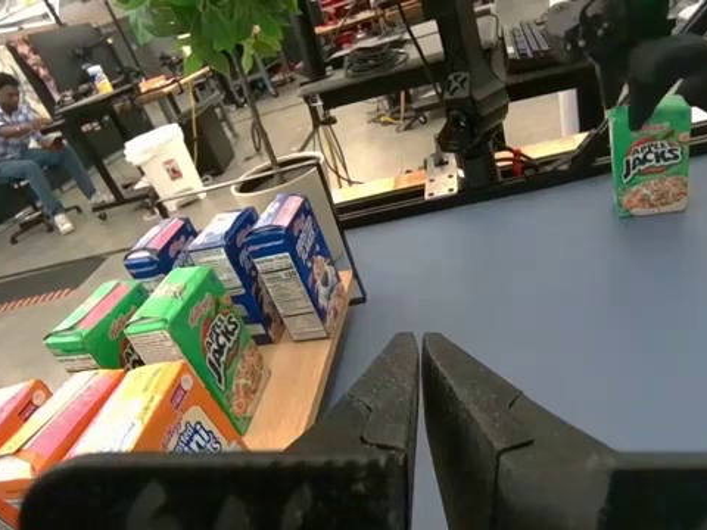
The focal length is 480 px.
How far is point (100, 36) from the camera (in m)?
3.60
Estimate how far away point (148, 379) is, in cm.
26.7
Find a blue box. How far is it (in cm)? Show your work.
Position in the image: (287, 249)
Edges: (269, 205), (326, 336)
Apparent size = sqrt((326 - 269)^2 + (336 - 205)^2) = 143 px
Physical size: about 13.2 cm
Distance from the camera = focal length * physical size / apparent size = 480 * 13.2 / 143 = 44.3 cm
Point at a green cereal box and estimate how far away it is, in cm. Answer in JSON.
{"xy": [651, 149], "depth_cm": 50.9}
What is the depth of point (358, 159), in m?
3.38
